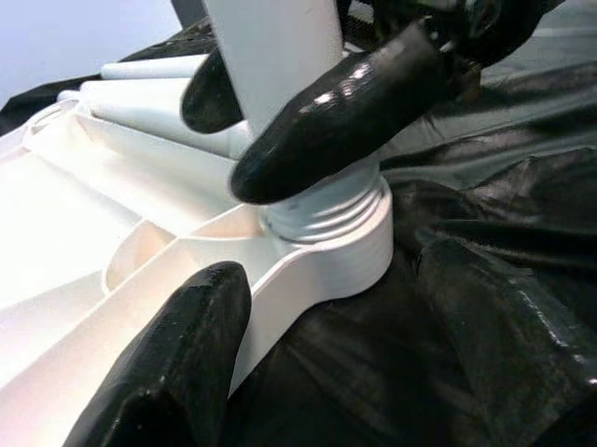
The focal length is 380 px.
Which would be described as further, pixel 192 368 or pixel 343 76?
pixel 343 76

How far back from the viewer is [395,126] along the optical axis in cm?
10.1

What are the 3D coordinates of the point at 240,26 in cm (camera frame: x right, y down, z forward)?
(-1.6, -5.0, 9.6)

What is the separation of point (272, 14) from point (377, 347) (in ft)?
0.36

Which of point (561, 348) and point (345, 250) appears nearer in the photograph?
point (561, 348)

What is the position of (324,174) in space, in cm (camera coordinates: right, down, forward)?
(0.6, -1.4, 10.6)

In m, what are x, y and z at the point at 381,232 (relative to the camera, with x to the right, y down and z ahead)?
(0.029, 0.003, 0.141)

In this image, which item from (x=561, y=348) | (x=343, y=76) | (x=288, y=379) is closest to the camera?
(x=561, y=348)

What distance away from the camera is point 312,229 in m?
0.13

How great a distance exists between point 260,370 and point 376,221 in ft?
0.22

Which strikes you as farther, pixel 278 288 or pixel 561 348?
pixel 278 288

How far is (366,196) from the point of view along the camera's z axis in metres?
0.13

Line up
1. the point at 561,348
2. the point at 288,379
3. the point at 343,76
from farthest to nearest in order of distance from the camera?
the point at 288,379, the point at 343,76, the point at 561,348

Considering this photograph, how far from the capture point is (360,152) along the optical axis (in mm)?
102

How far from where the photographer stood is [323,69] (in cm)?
10.1

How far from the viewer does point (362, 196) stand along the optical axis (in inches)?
5.11

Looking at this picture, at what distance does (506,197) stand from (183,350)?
16.7cm

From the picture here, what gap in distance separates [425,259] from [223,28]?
0.264ft

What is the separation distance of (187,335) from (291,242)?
2.95 inches

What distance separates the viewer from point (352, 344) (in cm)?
14.0

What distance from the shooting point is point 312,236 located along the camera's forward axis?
134 millimetres

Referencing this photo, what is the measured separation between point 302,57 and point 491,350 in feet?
0.26

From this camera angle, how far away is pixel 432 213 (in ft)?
0.60
